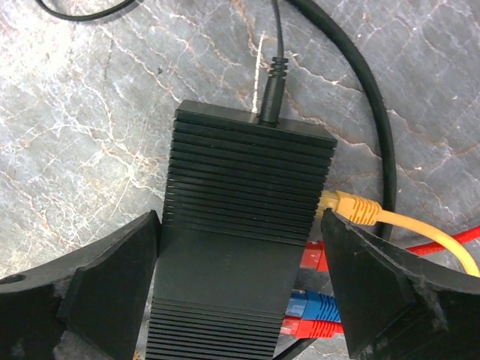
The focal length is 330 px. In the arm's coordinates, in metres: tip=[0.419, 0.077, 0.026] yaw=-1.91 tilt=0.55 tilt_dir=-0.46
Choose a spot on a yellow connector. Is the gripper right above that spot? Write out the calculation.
Yellow connector: at (358, 209)
Going straight down, the gripper lands at: (240, 217)
Offset right in the image ≈ 0.055 m
Offset up in the image ≈ 0.003 m
Image right, in the arm's axes = (cos(yaw), sin(yaw)) = (cos(-1.91), sin(-1.91)) = (-0.333, -0.943)
Image up, in the arm's axes = (-sin(yaw), cos(yaw)) = (0.943, -0.333)
Move = offset right · image right + offset up · image up = 0.055 · (-0.333, -0.943) + 0.003 · (0.943, -0.333) = (-0.015, -0.053) m
Target = tip + move = (0.419, 0.077) + (-0.015, -0.053) = (0.404, 0.024) m
Distance to move = √((-0.015)² + (-0.053)²) = 0.055 m
Lined up (within 0.02 m)? 0.055 ≥ 0.02, so no
